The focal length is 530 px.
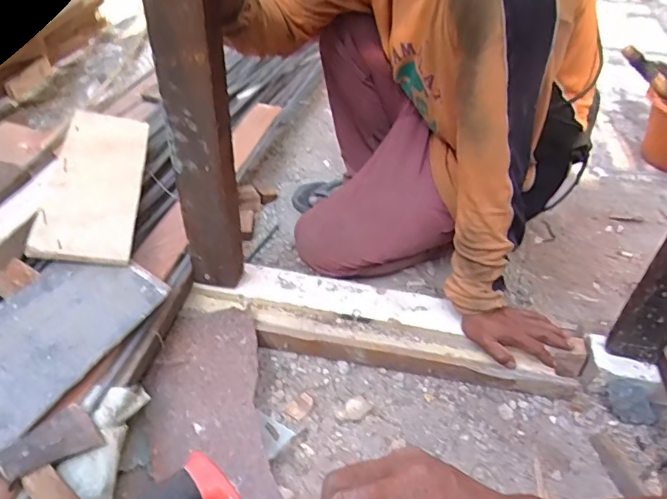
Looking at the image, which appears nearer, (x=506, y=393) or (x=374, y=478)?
(x=374, y=478)

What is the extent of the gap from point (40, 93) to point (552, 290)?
4.427 ft

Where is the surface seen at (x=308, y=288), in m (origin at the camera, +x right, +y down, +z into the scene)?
(-0.042, 0.066, 0.893)

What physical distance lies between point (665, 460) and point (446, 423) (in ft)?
1.012

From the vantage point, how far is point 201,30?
0.591 metres

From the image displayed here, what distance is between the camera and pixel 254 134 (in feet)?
4.044

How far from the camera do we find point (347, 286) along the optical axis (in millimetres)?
905

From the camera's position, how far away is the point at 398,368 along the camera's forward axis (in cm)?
84.0

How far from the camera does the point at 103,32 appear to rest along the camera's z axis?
1653mm

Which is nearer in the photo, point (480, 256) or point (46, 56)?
point (480, 256)

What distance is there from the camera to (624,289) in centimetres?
101.4

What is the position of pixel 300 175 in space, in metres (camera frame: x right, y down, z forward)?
(-0.075, -0.169, 1.205)

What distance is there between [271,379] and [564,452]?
44.8cm

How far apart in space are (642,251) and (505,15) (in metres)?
0.732

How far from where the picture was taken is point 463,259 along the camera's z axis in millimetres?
800

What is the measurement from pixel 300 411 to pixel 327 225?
0.997 feet

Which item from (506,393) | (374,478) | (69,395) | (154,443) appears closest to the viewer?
(374,478)

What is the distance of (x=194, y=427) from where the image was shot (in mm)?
741

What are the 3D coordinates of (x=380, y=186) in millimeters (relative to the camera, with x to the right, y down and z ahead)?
(77, -103, 864)

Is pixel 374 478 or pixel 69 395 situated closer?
pixel 374 478

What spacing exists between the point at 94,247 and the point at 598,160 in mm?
1200

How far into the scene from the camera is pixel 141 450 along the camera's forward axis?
29.35 inches

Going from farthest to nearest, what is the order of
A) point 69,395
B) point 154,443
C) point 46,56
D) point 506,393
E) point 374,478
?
point 46,56, point 506,393, point 154,443, point 69,395, point 374,478
